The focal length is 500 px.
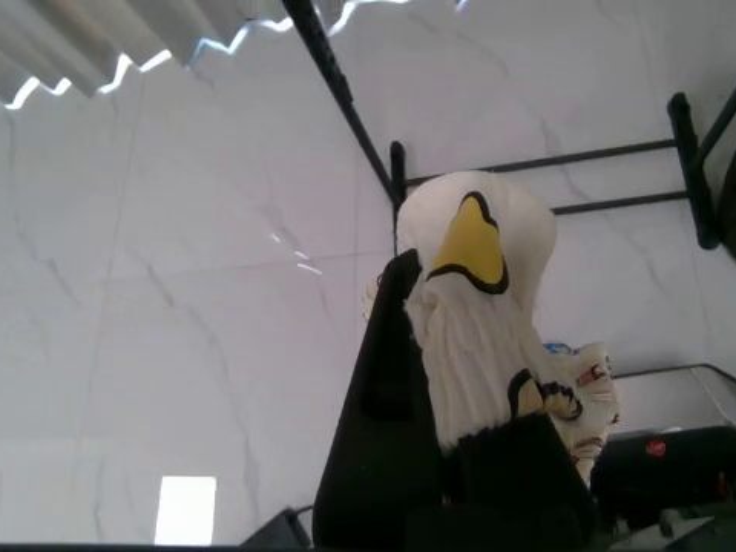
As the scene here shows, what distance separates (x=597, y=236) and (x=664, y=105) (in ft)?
1.307

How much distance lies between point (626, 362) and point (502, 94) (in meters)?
0.771

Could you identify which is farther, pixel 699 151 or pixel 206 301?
pixel 206 301

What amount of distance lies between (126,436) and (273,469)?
423 mm

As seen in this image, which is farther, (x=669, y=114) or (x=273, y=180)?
(x=273, y=180)

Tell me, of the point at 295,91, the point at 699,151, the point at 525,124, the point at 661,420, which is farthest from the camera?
the point at 295,91

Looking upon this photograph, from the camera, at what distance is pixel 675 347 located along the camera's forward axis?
3.449ft

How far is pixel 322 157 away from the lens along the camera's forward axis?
1435mm

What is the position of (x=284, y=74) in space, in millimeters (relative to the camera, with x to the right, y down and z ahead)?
(-262, -637, 1572)

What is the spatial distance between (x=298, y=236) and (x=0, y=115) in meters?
1.348

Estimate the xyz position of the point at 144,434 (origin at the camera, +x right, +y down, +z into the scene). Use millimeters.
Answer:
(-573, 409, 1282)

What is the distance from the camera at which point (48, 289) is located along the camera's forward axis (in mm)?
1526

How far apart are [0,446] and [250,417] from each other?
73.6cm

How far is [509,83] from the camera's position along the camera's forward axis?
1353 mm

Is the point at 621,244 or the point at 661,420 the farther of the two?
the point at 621,244

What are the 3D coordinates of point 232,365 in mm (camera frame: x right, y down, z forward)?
(-350, 233, 1293)

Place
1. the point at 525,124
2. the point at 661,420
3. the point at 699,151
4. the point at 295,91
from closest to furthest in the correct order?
the point at 661,420 → the point at 699,151 → the point at 525,124 → the point at 295,91

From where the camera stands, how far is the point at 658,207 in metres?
1.148

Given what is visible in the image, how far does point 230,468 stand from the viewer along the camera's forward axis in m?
1.199

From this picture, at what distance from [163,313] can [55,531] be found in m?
0.592

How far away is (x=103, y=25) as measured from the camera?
5.245ft

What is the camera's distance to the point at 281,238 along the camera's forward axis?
1383mm

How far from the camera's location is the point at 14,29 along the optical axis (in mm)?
1563
